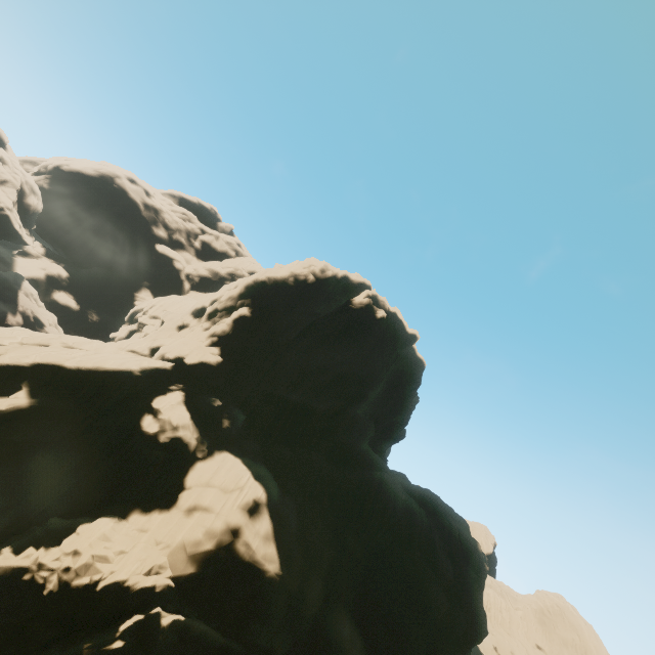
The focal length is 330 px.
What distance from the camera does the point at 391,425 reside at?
1923 inches

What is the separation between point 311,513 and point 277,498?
17.0 feet

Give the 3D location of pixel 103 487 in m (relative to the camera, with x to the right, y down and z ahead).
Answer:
(-15.99, 11.45, 23.42)

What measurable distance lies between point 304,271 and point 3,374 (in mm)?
26711

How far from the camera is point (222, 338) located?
33844mm

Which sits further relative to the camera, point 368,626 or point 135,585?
point 368,626

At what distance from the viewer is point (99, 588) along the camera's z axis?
1784 cm

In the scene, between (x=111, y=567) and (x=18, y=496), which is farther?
(x=18, y=496)

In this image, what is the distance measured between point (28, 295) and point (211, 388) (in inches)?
2274

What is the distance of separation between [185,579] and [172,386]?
14.1 m

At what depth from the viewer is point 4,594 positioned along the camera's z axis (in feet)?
57.0

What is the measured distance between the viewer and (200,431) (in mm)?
27453

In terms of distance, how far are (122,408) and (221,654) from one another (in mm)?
18138

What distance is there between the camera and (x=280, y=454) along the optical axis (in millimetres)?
33219

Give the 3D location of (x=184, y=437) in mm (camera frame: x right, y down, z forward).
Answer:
(-11225, 8650, 25750)

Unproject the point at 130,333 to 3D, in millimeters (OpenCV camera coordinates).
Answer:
(-30003, 857, 49875)

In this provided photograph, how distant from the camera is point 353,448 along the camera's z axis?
4153 centimetres

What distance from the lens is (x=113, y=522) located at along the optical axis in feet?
68.4

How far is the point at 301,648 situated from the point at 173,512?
48.0 ft

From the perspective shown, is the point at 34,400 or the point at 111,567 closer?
the point at 111,567

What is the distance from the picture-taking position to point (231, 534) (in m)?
23.1

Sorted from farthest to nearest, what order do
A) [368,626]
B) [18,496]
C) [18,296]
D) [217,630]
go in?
[18,296], [368,626], [217,630], [18,496]

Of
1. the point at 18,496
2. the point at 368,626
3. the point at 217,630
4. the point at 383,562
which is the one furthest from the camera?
the point at 383,562
